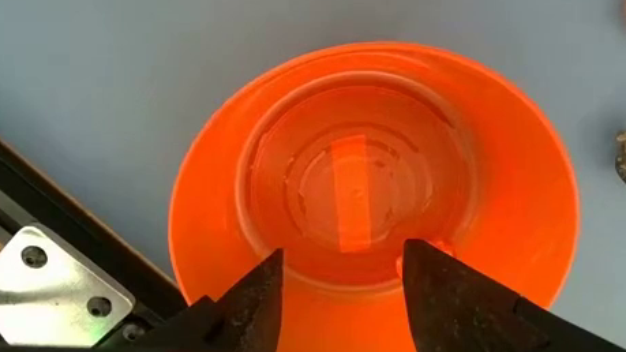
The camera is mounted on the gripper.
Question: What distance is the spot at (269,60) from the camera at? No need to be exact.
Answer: about 15 centimetres

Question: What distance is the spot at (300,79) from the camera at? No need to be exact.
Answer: about 15 centimetres

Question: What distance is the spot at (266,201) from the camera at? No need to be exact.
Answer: about 17 centimetres

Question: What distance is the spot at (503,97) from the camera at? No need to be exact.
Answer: about 12 centimetres

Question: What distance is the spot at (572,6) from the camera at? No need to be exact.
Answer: about 15 centimetres

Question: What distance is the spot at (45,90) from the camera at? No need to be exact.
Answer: about 15 centimetres

